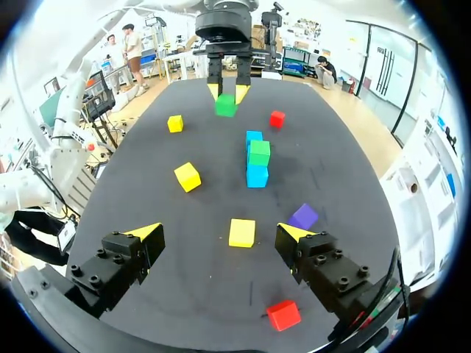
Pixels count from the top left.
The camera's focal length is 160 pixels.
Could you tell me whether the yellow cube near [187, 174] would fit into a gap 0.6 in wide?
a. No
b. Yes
a

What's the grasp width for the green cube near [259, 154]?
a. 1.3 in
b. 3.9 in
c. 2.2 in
a

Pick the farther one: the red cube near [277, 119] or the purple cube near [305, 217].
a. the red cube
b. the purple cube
a

